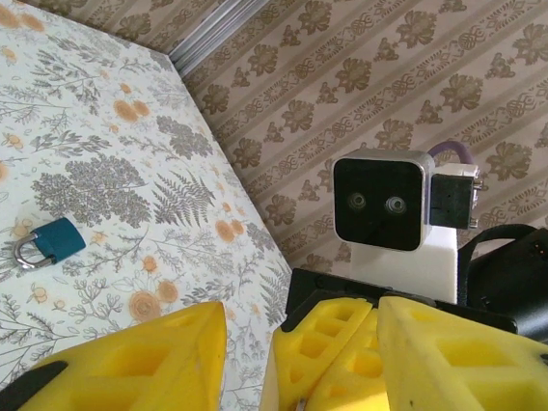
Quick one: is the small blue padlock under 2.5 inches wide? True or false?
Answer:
True.
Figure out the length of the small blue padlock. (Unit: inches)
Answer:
2.2 inches.
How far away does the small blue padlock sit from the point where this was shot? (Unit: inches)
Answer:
13.7 inches.
